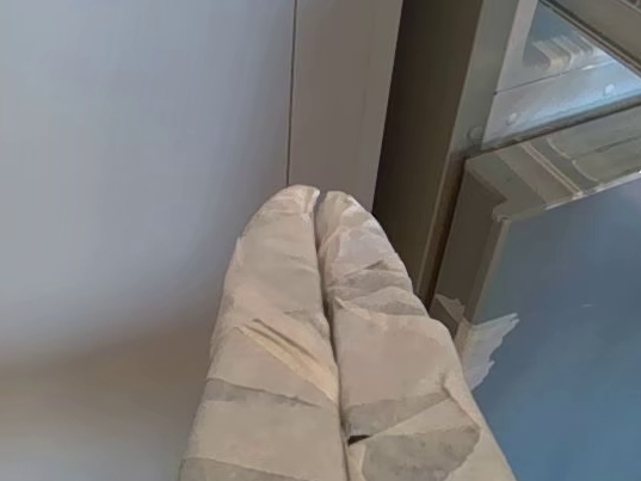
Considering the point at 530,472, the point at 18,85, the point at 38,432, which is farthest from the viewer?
the point at 530,472

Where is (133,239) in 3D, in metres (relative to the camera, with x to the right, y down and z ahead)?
(-0.111, -0.001, 0.448)

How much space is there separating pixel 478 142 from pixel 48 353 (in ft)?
1.003

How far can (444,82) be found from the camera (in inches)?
19.23

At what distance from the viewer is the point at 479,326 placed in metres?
0.547

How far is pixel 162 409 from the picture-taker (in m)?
0.577

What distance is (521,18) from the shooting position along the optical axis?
1.527 feet

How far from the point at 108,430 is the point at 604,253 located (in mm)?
376

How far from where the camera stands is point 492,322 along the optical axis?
0.554 meters

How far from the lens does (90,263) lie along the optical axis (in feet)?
1.457

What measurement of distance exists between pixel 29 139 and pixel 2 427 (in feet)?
0.740

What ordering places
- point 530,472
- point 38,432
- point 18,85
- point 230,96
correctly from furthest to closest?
point 530,472
point 38,432
point 230,96
point 18,85

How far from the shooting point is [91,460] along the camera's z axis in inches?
22.70

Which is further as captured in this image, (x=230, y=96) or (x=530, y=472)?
(x=530, y=472)

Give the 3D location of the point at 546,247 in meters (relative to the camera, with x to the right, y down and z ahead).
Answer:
(0.142, 0.005, 0.518)

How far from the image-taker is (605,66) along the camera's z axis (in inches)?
21.43

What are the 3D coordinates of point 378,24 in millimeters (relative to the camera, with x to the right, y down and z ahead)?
(30, -120, 442)

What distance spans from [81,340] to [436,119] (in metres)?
0.265

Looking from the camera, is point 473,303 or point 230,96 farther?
point 473,303

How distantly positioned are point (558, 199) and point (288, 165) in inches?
6.51

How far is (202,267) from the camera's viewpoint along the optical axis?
1.623 feet

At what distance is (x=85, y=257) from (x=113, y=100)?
102 mm

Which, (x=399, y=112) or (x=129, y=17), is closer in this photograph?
(x=129, y=17)
